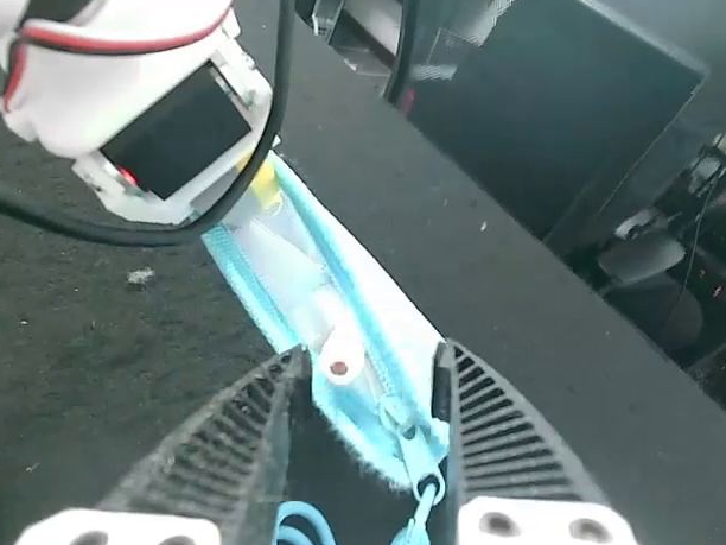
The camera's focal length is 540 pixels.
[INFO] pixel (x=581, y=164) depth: 26.4 inches.
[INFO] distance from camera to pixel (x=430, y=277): 15.5 inches.
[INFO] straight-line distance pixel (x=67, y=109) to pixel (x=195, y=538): 4.5 inches.
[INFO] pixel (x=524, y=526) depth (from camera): 3.0 inches.
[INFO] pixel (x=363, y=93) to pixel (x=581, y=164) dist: 11.9 inches.
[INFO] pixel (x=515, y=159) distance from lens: 28.7 inches.
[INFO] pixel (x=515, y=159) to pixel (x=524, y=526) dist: 27.7 inches.
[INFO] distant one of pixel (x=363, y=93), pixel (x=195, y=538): Pixel (x=363, y=93).
